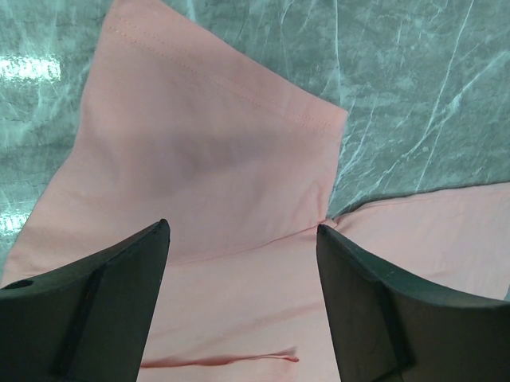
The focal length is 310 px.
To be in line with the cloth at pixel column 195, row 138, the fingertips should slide 34mm left.
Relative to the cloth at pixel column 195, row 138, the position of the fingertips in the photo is lower.
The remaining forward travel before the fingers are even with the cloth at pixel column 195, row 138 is 79mm.
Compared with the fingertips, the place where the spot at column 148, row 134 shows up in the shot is higher.
